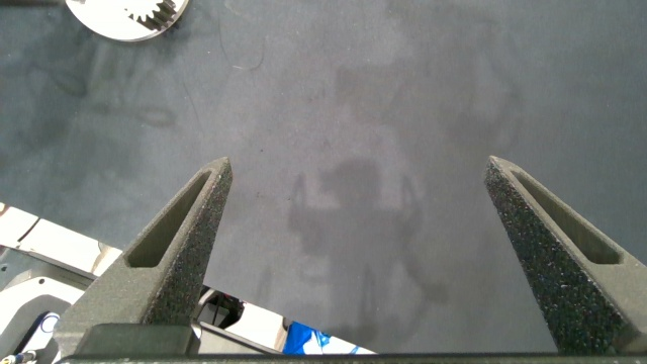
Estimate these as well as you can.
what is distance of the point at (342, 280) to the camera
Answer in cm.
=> 34.2 cm
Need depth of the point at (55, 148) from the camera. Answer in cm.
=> 34.8 cm
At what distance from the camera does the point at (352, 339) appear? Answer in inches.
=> 13.7 in
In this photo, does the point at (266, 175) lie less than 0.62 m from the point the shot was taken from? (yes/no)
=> yes
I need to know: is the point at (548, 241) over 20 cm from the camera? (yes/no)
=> no
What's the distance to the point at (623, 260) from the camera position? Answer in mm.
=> 78 mm
